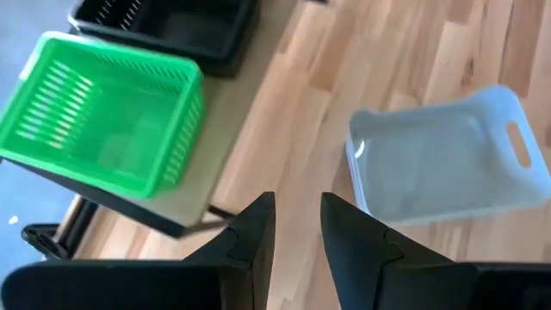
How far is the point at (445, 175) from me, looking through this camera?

Approximately 38.6 cm.

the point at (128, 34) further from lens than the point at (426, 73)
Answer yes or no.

No.

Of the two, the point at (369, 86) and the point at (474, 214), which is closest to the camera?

The point at (474, 214).

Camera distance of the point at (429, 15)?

Approximately 45.3 cm.

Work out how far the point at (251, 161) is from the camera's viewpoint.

Approximately 42.0 cm.

